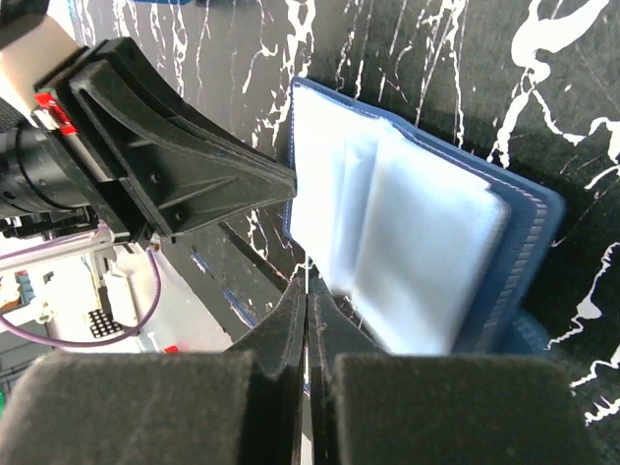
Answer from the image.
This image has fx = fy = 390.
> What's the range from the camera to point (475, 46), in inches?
roughly 5.5 in
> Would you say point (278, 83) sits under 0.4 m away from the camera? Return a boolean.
true
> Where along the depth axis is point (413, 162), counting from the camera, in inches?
roughly 5.5 in
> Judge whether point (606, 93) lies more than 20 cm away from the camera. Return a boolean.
false
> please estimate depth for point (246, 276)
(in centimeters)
roughly 34.8 cm
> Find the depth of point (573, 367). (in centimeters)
roughly 14.1 cm
